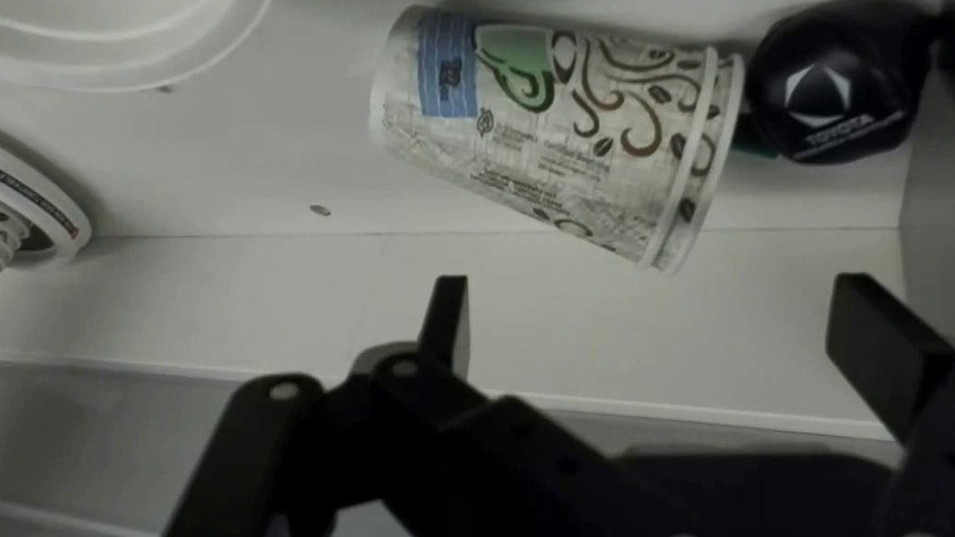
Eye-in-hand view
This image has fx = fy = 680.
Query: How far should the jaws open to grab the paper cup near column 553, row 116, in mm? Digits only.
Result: 71
